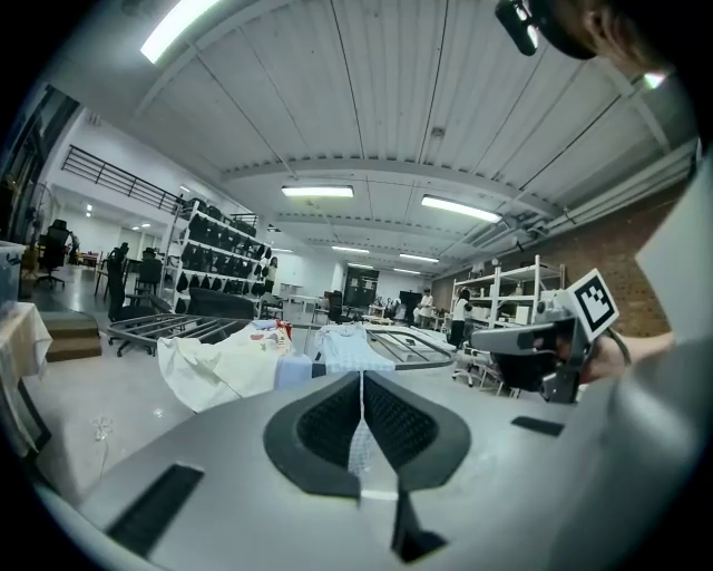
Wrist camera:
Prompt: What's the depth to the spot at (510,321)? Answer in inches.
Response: roughly 87.5 in

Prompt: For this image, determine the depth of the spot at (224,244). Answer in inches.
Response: roughly 94.3 in

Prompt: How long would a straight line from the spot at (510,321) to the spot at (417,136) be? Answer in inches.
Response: roughly 120.1 in

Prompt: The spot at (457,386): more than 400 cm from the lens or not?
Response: nope

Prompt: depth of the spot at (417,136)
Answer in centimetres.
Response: roughly 144.5 cm

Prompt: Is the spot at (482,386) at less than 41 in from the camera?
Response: nope

